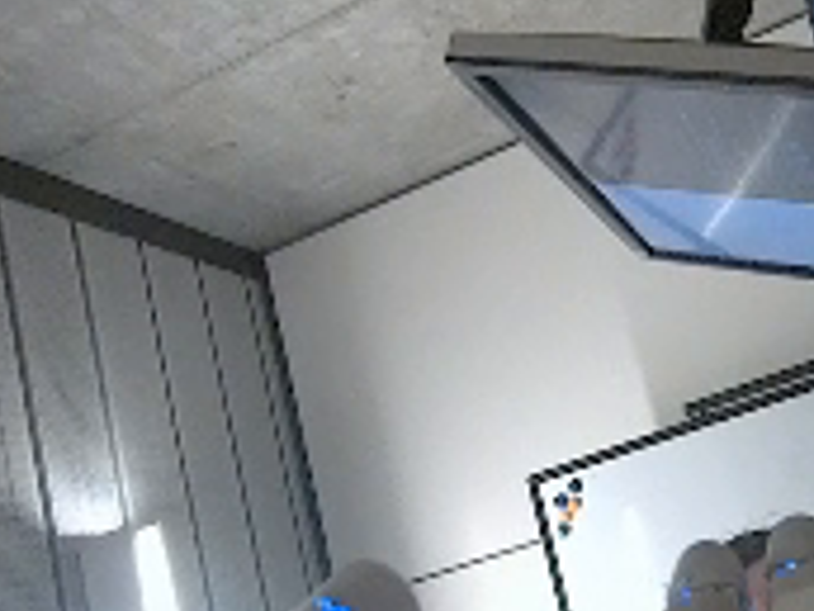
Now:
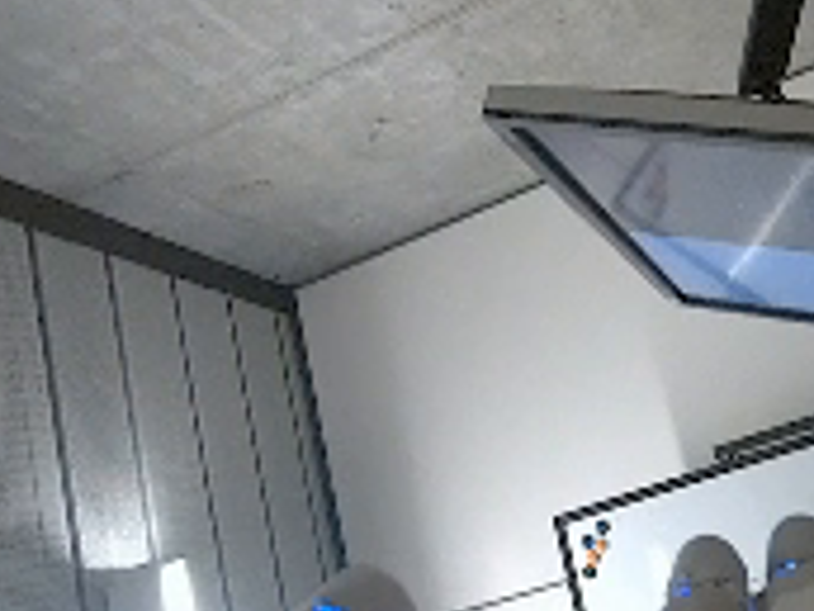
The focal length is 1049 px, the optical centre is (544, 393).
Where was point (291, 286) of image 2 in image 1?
[261, 252]
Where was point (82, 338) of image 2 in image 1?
[50, 305]
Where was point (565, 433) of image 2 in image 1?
[538, 392]
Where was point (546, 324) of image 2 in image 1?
[517, 284]
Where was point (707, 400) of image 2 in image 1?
[678, 356]
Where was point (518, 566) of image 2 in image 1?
[492, 526]
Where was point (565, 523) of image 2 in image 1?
[539, 482]
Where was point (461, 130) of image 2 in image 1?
[430, 90]
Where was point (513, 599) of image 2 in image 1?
[486, 560]
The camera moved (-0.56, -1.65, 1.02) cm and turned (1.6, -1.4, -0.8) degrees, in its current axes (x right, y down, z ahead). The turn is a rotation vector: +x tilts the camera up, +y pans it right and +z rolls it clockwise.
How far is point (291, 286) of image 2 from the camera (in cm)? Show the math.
In image 1: (261, 252)
Lens distortion: small, but non-square pixels can throw off triangulation
Estimated depth ≈ 279.2 cm
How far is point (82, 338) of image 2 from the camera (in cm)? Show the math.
In image 1: (50, 305)
Lens distortion: small
Without the rotation = (50, 305) rotated by (-1.6, 1.4, 0.8) degrees = (83, 329)
Parallax in y = 329 - 338 = -9 px, too small to triangulate
Estimated depth ≈ 203.9 cm
